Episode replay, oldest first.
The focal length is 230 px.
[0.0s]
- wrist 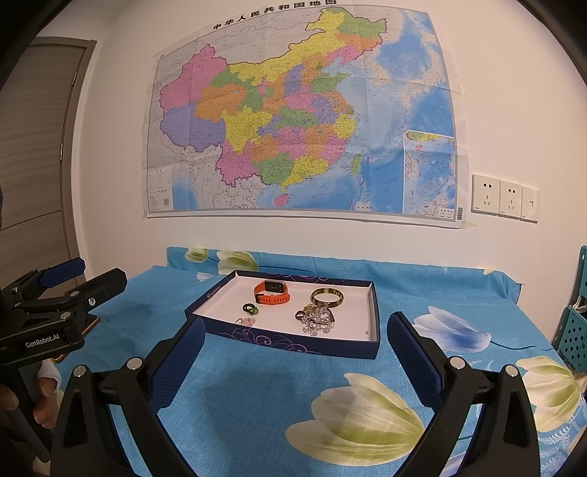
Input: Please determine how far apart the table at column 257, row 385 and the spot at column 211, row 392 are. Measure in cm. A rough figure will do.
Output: about 6 centimetres
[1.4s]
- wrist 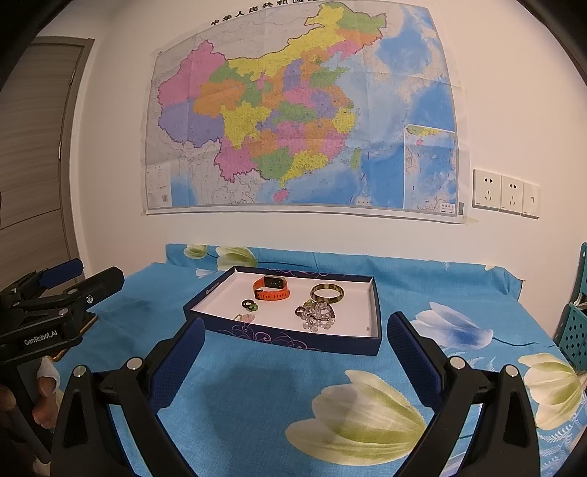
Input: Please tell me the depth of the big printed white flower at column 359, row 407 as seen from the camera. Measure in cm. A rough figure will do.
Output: about 19 centimetres
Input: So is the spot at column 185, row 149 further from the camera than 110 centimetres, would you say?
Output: no
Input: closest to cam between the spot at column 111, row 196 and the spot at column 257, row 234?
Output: the spot at column 257, row 234
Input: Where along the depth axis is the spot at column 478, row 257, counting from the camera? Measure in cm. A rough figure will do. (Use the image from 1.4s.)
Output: about 41 centimetres
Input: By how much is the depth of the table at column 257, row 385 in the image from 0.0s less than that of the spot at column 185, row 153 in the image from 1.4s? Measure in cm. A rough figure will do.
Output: 31 centimetres
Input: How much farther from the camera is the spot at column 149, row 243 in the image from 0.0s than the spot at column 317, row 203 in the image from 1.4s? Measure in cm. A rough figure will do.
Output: 20 centimetres
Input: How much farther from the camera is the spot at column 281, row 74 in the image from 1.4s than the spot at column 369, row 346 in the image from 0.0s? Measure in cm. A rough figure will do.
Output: 15 centimetres
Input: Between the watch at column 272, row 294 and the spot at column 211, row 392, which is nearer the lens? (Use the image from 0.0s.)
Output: the spot at column 211, row 392
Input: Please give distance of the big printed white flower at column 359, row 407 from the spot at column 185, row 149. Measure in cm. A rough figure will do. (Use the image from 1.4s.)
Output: about 69 centimetres
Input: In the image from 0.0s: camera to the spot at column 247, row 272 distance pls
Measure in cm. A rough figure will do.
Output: about 48 centimetres
